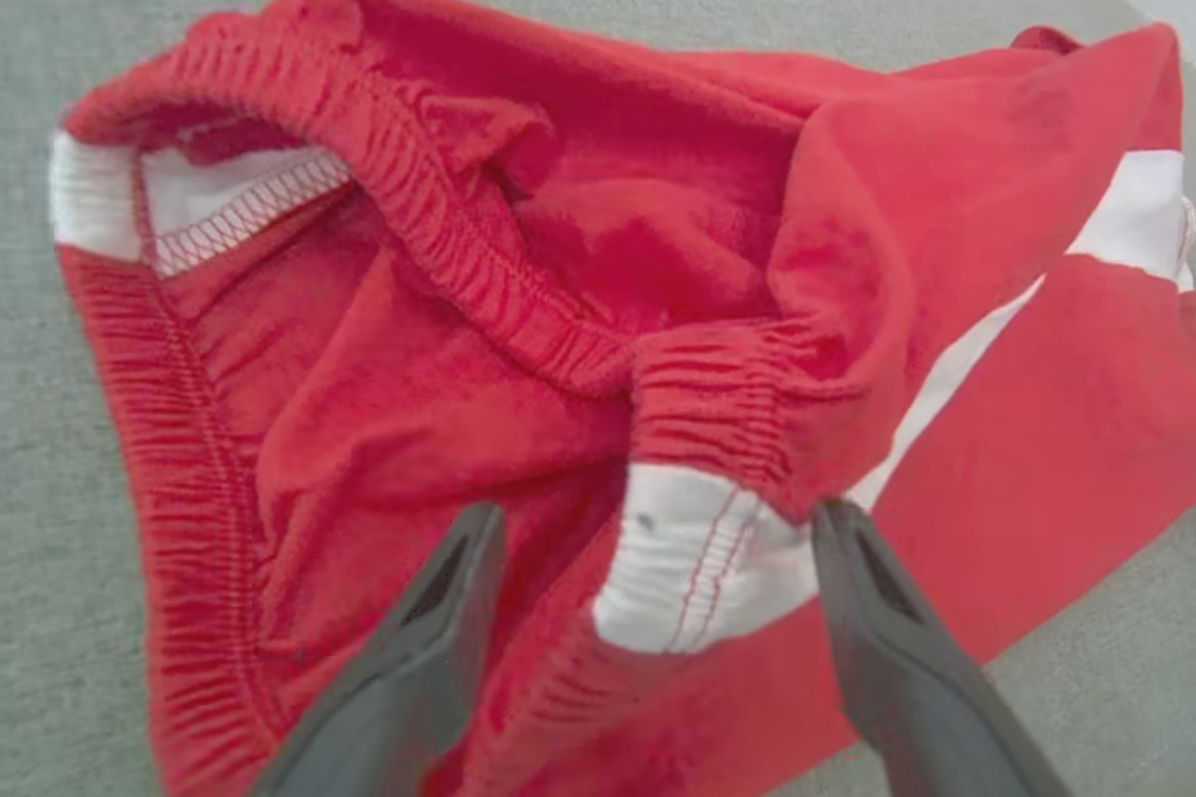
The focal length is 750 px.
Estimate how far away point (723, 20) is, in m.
0.266
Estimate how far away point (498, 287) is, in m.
0.148
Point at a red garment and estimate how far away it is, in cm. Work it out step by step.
Pixel: (652, 294)
Endpoints: (542, 24), (787, 779)
Size in pixels = sqrt((787 - 542)^2 + (779 - 24)^2) = 794 px
Real size: about 16.1 cm
Distance = focal length * real size / size in pixels = 750 * 16.1 / 794 = 15.2 cm
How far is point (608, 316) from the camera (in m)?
0.160
